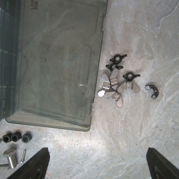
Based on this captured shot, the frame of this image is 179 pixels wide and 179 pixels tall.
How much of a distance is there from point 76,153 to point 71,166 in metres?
0.040

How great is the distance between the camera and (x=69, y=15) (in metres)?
0.256

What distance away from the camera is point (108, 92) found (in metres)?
0.238

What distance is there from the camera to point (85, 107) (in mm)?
263

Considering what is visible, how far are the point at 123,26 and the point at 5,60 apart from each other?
10.96 inches

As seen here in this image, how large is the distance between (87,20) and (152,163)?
279mm

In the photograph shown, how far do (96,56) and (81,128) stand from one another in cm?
18.0

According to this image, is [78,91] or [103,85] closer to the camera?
[103,85]

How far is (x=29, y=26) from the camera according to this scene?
0.882 feet

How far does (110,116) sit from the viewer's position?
0.256 m

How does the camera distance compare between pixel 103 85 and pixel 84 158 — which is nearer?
pixel 103 85

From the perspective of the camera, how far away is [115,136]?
257 mm

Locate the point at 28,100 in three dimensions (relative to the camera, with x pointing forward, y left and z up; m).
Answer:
(0.281, 0.160, -0.029)

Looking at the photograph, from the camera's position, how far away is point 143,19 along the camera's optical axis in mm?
236

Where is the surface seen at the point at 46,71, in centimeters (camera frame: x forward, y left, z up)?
(27.0, 10.9, 4.3)

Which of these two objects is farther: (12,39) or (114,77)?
(12,39)

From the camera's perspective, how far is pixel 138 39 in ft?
0.783
